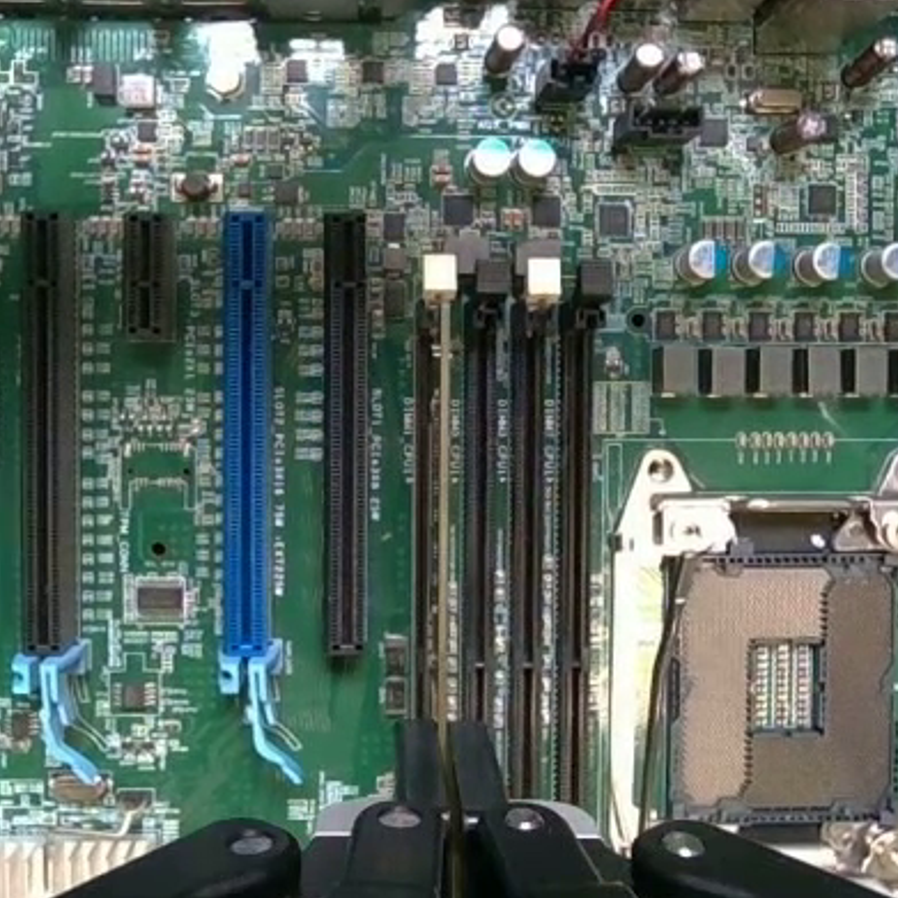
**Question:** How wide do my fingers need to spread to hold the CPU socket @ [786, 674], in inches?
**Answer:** 1.9 in.

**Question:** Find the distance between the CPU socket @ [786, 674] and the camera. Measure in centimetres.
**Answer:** 19.6 cm.

